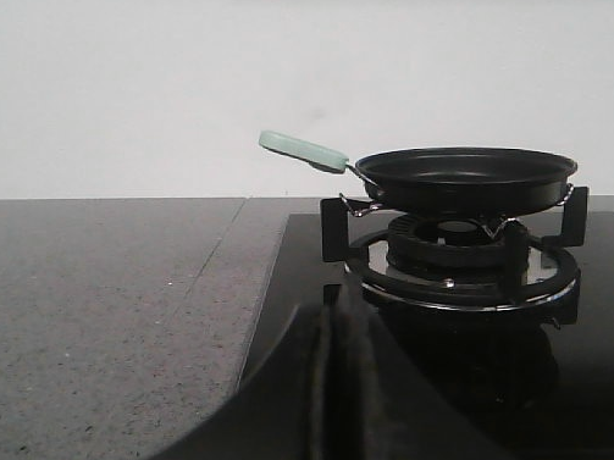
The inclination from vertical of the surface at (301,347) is 83 deg.
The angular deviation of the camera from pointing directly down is 73 deg.
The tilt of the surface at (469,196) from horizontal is 76 deg.
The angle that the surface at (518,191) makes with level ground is 79 deg.
